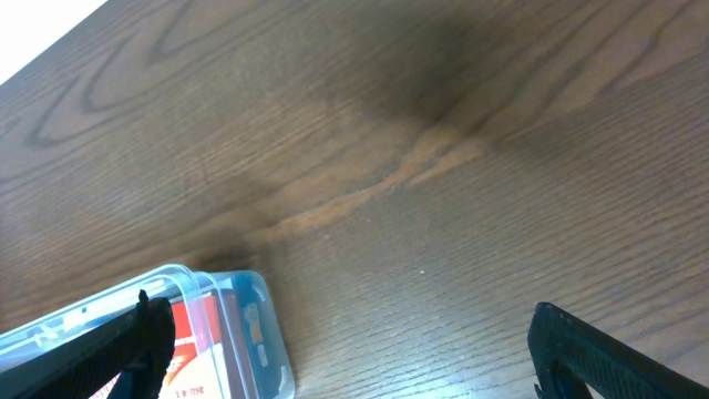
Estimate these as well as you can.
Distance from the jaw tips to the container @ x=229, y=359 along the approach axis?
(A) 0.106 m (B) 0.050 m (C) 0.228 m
(A)
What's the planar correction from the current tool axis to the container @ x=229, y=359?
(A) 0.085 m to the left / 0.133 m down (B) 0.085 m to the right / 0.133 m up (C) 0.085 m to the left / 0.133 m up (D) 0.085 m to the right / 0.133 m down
(A)
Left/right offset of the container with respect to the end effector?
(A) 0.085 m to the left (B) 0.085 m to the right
(A)
